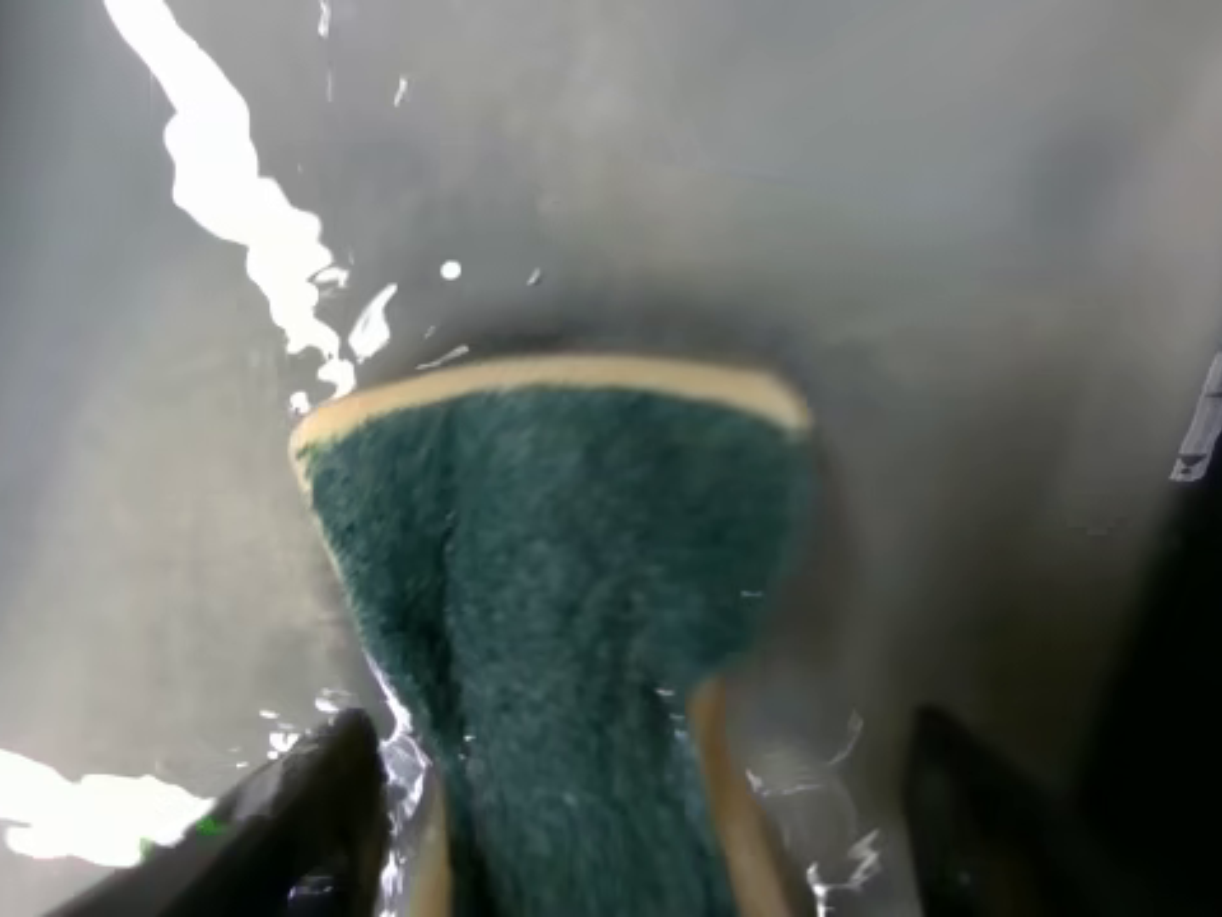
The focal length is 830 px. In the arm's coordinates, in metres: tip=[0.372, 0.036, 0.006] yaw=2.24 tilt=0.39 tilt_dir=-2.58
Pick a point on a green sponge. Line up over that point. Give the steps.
Green sponge: pixel (568, 587)
Going straight down, the gripper lands at: (637, 752)
Offset right in the image: about -0.008 m
Offset up in the image: about 0.020 m
Image right, in the arm's axes = (cos(yaw), sin(yaw)) = (cos(2.24), sin(2.24)) = (-0.620, 0.784)
Image up, in the arm's axes = (-sin(yaw), cos(yaw)) = (-0.784, -0.620)
Move = offset right * image right + offset up * image up = -0.008 * (-0.620, 0.784) + 0.020 * (-0.784, -0.620) = (-0.011, -0.019) m
New position = tip + move = (0.372, 0.036) + (-0.011, -0.019) = (0.361, 0.017) m
Distance to move = sqrt((-0.011)^2 + (-0.019)^2) = 0.022 m
Lined up before the move (within 0.02 m)? 0.022 >= 0.02, so no
